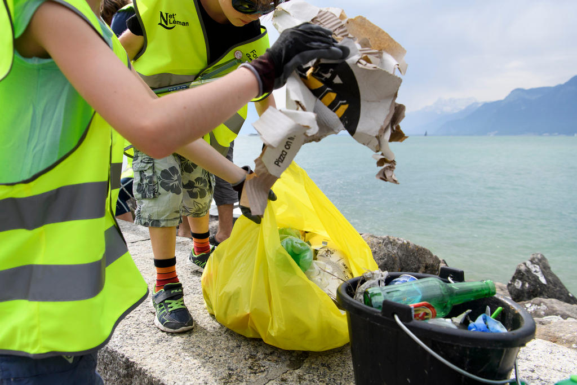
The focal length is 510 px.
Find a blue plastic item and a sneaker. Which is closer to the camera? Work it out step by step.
Blue plastic item: pixel (487, 325), depth ≈ 102.7 cm
Sneaker: pixel (172, 309), depth ≈ 146.0 cm
Compare the depths: 102.7 < 146.0
Answer: blue plastic item
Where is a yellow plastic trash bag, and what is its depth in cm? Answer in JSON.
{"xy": [274, 275], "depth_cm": 127.0}
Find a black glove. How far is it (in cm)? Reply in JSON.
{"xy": [293, 54], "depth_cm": 90.1}
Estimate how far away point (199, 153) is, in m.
1.277
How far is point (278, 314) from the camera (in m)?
1.286
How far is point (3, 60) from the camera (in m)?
0.778
